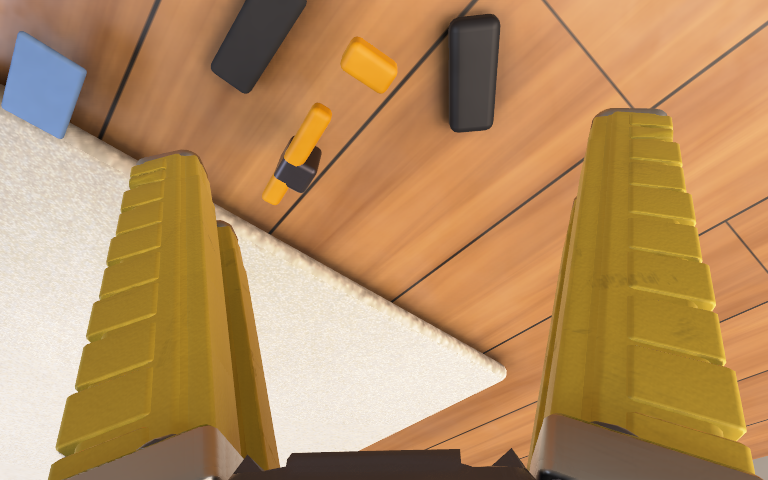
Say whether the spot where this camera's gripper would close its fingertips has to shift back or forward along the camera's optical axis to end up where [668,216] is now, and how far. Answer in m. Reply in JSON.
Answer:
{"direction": "back", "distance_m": 0.060}

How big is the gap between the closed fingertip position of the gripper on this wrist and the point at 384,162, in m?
0.126

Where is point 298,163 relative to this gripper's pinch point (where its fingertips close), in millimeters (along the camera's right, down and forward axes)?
(-45, -18, 57)

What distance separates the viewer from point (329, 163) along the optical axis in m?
0.268

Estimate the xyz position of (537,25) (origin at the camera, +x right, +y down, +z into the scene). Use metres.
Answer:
(0.078, -0.109, 0.212)

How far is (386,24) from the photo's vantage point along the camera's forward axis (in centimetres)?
21.3

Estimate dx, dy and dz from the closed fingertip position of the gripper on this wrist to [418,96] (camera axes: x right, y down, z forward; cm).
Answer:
(1.6, -6.3, 9.2)

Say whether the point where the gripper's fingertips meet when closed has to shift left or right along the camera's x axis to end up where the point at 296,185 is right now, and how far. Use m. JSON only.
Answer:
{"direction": "left", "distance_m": 0.048}

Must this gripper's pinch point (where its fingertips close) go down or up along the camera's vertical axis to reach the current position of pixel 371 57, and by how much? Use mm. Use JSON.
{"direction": "up", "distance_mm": 53}

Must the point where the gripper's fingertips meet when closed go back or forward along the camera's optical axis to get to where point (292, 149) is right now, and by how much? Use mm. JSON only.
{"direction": "forward", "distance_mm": 52}

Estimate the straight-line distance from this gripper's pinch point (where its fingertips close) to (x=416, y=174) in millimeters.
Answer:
131

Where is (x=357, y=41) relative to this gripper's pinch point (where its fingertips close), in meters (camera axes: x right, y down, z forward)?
(-0.014, -0.058, 0.016)

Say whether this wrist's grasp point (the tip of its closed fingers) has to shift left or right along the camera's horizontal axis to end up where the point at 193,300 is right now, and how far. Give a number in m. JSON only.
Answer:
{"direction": "left", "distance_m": 0.042}

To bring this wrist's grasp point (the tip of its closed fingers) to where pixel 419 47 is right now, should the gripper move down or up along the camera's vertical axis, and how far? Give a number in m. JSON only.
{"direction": "up", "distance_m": 0.083}

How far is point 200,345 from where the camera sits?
76 mm

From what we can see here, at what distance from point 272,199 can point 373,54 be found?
0.303 ft

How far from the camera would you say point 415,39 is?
21.8 centimetres

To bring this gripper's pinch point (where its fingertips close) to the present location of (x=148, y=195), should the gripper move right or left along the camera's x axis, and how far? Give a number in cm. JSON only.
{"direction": "left", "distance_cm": 6.8}
